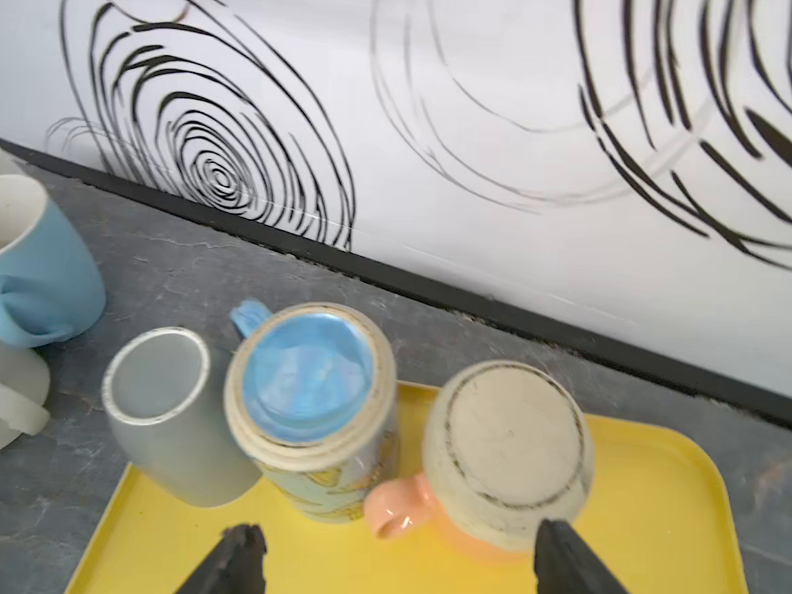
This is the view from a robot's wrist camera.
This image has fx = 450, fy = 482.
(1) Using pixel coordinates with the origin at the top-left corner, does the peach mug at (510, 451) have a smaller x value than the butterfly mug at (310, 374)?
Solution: no
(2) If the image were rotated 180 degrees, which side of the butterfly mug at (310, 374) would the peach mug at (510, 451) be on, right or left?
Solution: left
